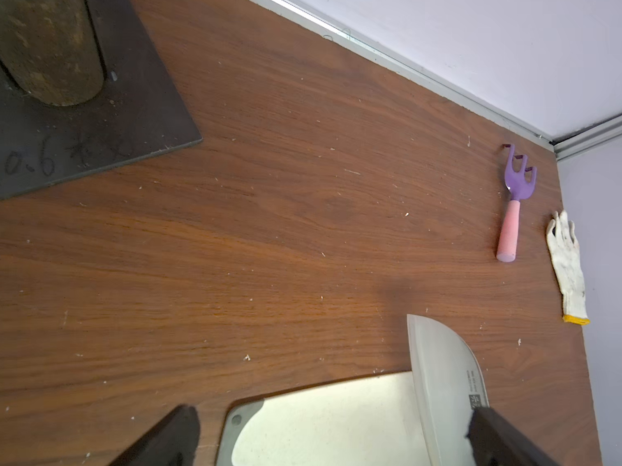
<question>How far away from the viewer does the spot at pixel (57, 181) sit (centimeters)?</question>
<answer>Looks like 21.9 cm.</answer>
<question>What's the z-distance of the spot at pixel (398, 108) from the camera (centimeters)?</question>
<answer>Somewhere near 39.0 cm.</answer>
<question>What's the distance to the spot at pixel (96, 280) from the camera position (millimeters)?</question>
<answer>It's about 215 mm away.</answer>
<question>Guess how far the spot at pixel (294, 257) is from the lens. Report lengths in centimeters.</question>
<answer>I'd say 28.0 cm.</answer>
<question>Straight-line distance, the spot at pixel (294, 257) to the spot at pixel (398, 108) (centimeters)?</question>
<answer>Around 25.8 cm.</answer>
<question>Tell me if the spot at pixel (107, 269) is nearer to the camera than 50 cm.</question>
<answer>yes</answer>
